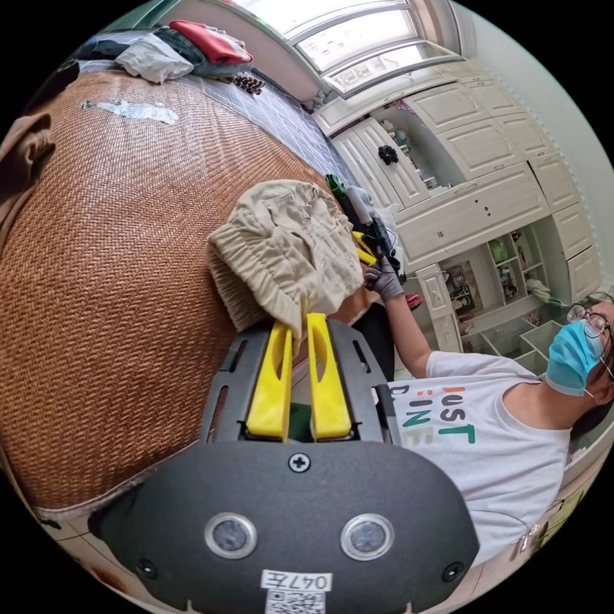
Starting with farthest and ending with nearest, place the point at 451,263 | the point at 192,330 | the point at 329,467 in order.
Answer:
the point at 451,263 > the point at 192,330 > the point at 329,467

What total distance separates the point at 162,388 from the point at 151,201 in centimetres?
19.5

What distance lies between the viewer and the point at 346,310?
525 mm

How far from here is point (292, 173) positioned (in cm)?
59.0

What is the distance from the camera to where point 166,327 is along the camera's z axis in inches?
5.52

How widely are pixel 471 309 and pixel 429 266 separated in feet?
3.43

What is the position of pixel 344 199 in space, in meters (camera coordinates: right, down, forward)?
(0.210, -0.599, 0.973)

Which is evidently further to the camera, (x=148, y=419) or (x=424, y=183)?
(x=424, y=183)

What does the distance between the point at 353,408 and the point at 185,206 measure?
27.0cm

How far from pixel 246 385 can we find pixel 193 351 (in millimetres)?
117

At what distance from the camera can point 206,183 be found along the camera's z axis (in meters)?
0.23

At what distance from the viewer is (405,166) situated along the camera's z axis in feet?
4.79

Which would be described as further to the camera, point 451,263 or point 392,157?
point 451,263

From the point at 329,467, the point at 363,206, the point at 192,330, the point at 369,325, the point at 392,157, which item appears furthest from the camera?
the point at 392,157

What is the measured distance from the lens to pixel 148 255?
14.0 centimetres

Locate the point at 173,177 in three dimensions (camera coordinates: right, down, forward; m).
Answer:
(-0.177, -0.175, 0.187)

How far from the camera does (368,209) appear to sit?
1.06 m

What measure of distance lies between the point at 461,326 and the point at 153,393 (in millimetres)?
2671

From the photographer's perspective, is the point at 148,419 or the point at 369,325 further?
the point at 369,325

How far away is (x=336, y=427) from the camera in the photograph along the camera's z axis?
0.06m

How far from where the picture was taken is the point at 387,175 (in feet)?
5.13

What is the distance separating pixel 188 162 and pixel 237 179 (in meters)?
0.11

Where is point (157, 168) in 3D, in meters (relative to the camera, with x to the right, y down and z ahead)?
(-0.192, -0.183, 0.166)
